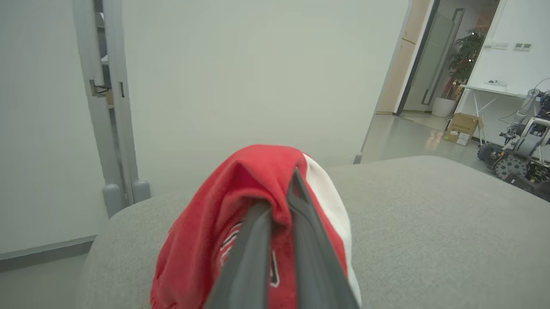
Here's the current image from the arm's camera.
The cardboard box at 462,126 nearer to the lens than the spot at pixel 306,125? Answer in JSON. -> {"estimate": false}
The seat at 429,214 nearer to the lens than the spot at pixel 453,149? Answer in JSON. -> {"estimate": true}
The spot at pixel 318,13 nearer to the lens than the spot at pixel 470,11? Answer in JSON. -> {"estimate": true}
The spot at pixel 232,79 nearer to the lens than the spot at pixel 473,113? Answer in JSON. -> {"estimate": true}
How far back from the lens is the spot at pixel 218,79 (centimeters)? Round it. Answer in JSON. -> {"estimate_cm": 59}
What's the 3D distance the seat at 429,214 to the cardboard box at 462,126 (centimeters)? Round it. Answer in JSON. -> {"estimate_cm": 298}
